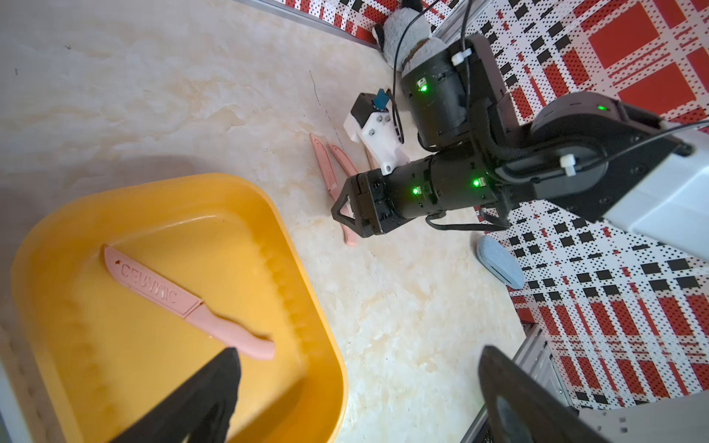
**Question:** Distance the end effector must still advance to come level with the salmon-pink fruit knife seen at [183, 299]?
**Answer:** 4.4 inches

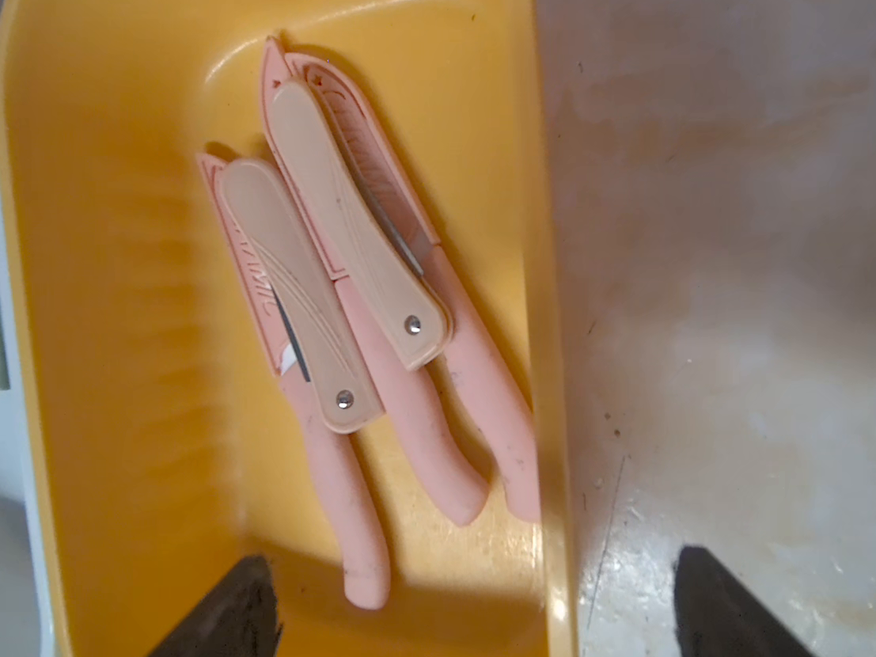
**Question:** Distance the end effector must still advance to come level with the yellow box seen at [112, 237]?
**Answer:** 4.8 inches

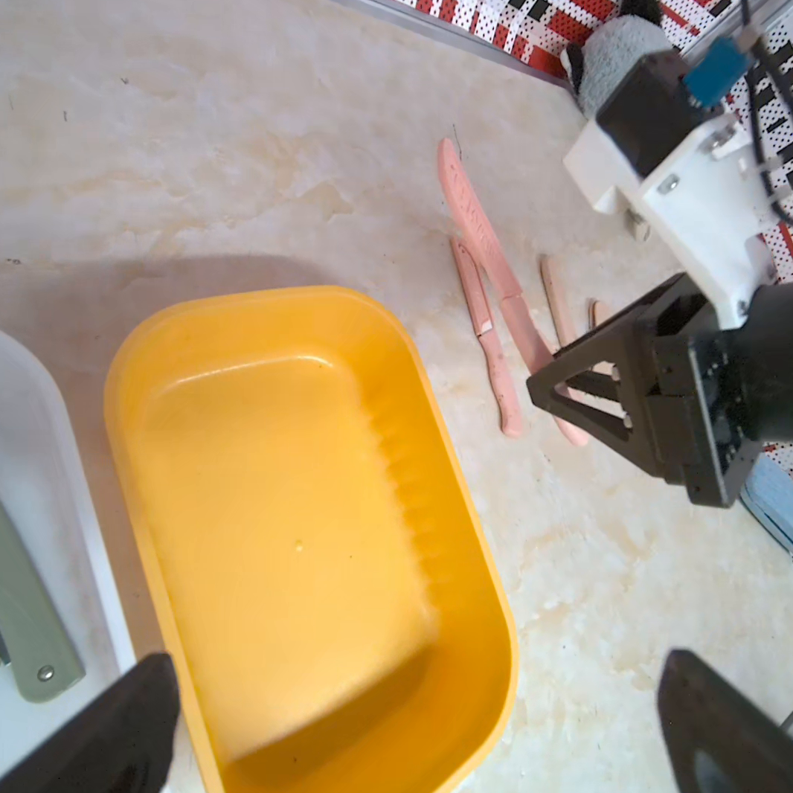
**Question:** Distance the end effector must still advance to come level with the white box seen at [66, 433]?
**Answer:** 4.2 inches

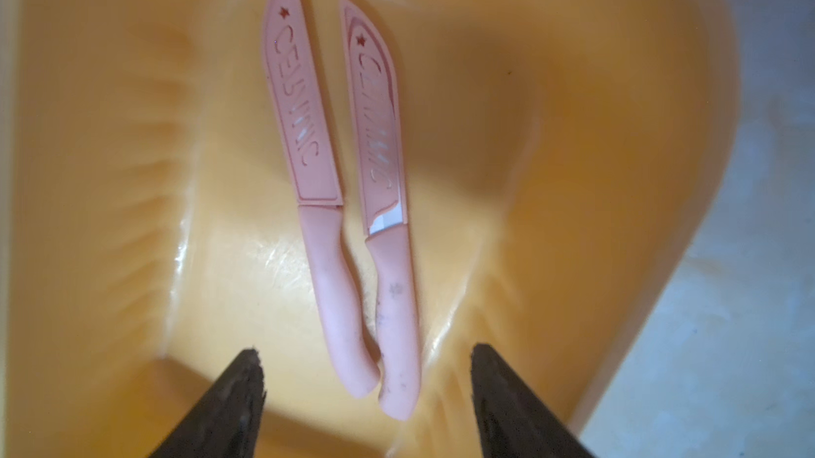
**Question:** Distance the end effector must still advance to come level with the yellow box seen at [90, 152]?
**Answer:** 1.7 inches

